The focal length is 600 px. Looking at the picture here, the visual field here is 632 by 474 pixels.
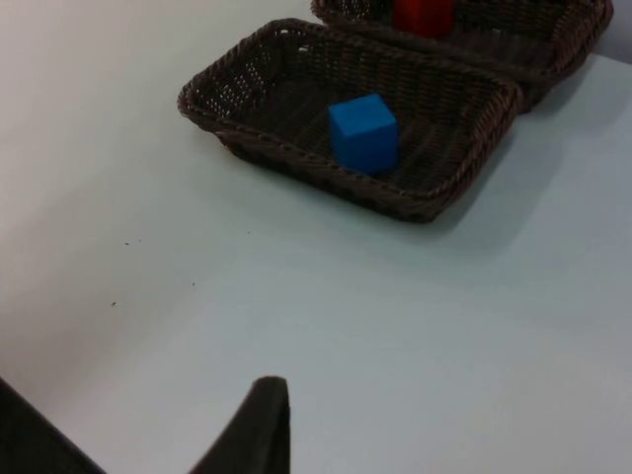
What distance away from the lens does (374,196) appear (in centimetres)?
49.6

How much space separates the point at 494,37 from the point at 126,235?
0.475m

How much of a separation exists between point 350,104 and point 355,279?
0.169 metres

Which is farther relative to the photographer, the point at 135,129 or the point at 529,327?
the point at 135,129

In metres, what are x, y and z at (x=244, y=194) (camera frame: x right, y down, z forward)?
(-0.067, -0.057, 0.575)

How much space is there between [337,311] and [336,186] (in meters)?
0.124

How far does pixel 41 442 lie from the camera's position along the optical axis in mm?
409

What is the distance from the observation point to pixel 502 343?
0.453 meters

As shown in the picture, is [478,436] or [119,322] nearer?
[478,436]

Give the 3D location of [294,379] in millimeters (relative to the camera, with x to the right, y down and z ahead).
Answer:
(-15, 92, 440)

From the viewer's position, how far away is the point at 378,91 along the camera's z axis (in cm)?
63.3

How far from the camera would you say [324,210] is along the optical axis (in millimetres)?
555

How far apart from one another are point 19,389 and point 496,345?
354 mm

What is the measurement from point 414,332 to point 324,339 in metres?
0.069

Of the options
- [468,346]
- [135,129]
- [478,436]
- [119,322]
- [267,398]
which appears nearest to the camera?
[267,398]

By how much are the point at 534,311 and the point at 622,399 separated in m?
0.086

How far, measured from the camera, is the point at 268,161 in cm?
57.6

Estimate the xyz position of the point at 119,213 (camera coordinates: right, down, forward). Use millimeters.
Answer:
(-182, -38, 565)

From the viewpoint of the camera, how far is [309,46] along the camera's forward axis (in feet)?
2.153

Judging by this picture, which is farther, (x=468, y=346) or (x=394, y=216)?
(x=394, y=216)

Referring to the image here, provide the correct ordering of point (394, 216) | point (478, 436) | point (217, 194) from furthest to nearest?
point (217, 194)
point (394, 216)
point (478, 436)

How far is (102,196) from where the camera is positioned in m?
0.583

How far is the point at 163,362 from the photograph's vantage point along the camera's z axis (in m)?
0.455
